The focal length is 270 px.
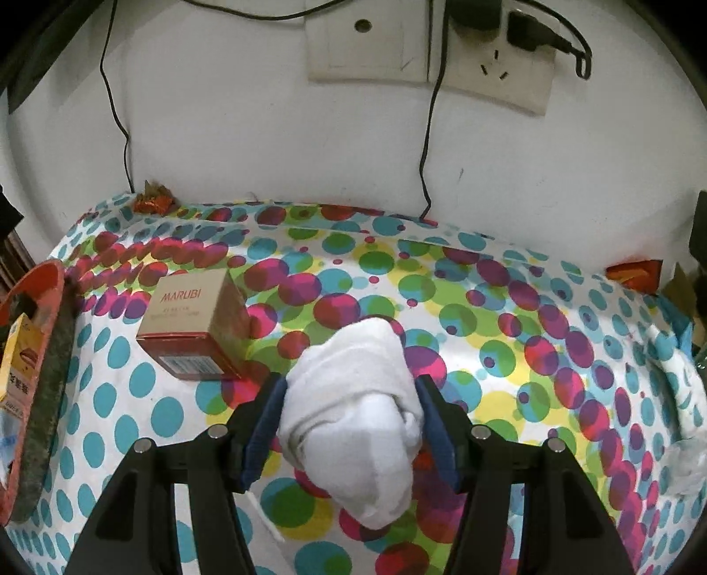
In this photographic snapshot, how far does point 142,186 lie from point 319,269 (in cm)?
30.4

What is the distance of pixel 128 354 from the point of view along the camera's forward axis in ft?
0.456

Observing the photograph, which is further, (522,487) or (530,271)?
(530,271)

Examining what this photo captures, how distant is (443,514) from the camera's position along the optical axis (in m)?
0.089

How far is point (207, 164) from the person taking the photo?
224mm

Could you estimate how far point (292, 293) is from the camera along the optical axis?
0.171m

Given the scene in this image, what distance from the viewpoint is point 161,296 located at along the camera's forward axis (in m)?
0.114

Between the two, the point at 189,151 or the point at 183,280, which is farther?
the point at 189,151

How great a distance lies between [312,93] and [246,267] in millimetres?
142

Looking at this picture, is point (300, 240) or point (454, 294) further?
point (300, 240)

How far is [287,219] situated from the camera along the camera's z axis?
22.2 cm

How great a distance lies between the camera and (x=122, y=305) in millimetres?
165

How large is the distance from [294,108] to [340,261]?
130 mm

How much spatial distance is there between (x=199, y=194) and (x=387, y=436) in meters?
0.308

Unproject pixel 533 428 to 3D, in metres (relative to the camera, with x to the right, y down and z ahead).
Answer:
(0.099, 0.065, 0.109)

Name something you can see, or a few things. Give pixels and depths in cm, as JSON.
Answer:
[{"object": "spotted worktop", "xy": [508, 310], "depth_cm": 15.9}, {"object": "rolled white sock", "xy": [354, 412], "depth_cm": 7.7}, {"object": "small Marubi carton", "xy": [195, 323], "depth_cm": 10.3}]

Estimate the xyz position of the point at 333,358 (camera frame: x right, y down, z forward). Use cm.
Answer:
(-0.5, 1.9, 9.5)

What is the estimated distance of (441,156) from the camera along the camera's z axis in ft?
0.565
